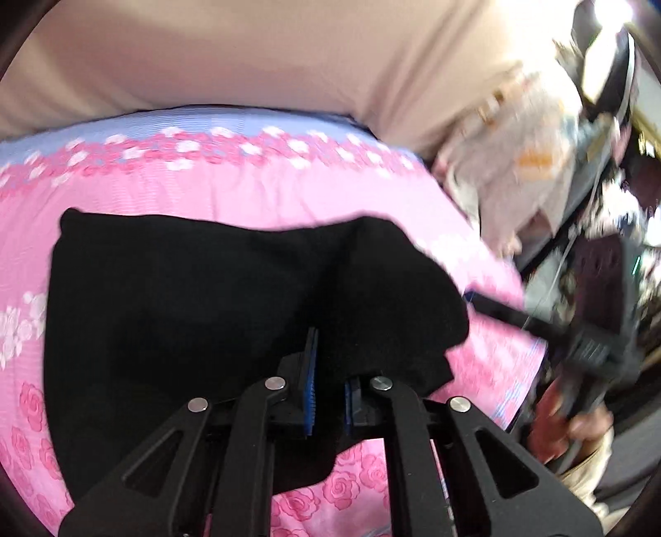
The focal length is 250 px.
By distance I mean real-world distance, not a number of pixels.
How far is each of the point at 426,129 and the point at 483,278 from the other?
397 millimetres

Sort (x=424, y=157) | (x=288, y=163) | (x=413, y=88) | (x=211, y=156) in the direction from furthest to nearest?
1. (x=424, y=157)
2. (x=413, y=88)
3. (x=288, y=163)
4. (x=211, y=156)

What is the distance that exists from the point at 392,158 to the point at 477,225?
0.915 ft

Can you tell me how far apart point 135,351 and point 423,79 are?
2.091ft

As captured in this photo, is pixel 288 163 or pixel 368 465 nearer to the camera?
pixel 368 465

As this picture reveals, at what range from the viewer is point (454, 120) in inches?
21.10

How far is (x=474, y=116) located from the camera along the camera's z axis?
0.481m

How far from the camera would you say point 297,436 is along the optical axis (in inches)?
2.44

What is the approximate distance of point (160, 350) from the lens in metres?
0.127

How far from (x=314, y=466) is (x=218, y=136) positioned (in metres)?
0.442

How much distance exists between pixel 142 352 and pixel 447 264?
0.407m

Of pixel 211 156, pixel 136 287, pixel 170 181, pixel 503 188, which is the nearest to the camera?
pixel 136 287

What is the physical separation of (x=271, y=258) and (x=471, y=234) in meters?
0.499

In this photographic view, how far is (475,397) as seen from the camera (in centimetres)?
23.8

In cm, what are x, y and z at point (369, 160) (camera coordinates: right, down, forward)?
(8.2, -22.4, 48.9)

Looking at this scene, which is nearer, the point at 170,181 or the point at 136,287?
the point at 136,287

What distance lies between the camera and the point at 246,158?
33.9 cm

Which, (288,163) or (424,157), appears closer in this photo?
(288,163)

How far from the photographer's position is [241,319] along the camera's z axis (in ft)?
0.523

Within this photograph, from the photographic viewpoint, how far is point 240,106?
40.7cm

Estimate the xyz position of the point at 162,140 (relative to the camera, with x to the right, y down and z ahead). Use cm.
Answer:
(-25.7, -20.0, 29.6)

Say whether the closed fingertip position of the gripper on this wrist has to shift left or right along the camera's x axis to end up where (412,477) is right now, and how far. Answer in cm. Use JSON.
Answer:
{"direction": "right", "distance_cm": 1.8}

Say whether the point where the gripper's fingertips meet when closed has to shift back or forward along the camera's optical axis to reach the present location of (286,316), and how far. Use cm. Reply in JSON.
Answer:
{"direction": "forward", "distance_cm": 4.0}

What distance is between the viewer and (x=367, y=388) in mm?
78

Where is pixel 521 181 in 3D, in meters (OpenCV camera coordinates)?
(0.464, -0.213, 0.459)

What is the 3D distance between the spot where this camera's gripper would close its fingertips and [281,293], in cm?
6.1

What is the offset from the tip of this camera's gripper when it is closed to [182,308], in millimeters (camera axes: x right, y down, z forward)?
(-95, -10, 15)
